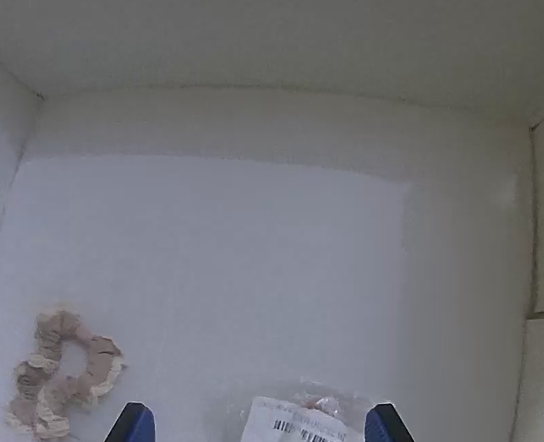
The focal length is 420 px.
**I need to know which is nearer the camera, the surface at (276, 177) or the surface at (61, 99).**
The surface at (276, 177).

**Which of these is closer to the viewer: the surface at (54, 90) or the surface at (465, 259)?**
The surface at (465, 259).

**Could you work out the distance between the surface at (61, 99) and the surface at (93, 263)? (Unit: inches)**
5.3 inches.

